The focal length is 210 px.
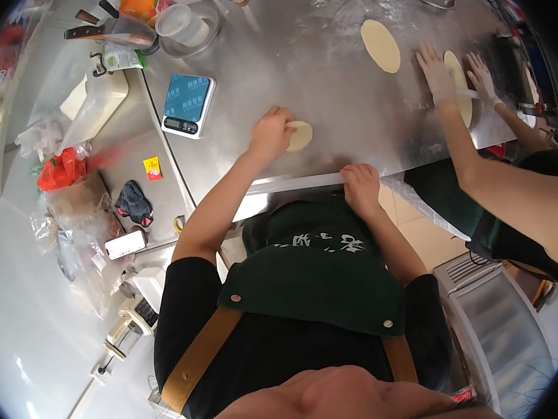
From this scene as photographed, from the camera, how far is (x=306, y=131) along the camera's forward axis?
1.464 ft

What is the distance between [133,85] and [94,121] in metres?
0.176

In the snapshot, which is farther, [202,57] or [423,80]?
[202,57]

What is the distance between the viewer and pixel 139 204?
629 millimetres

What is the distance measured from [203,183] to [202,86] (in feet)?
0.900

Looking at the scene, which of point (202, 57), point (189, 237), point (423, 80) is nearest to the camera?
point (189, 237)

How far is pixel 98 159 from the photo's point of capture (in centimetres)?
61.7

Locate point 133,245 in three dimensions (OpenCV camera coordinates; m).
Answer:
(-0.533, 0.130, 0.647)

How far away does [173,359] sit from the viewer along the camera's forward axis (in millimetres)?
169

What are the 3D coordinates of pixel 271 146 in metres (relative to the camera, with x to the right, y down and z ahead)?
(-0.013, -0.111, 0.364)

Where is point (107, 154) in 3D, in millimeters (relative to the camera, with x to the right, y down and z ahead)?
(-654, -220, 604)

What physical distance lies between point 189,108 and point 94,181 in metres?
0.499

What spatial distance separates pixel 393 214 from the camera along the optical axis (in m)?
1.302

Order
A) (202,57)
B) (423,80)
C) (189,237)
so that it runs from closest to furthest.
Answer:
(189,237), (423,80), (202,57)

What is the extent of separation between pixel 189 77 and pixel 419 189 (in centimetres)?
77.7

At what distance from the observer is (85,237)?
20.70 inches

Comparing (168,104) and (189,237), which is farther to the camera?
(168,104)

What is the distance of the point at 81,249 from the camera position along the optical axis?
520mm

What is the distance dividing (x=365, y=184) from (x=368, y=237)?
0.375 feet

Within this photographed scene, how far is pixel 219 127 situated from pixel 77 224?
24.16 inches

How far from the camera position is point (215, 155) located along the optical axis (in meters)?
0.550

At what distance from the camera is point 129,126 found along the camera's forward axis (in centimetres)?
54.8
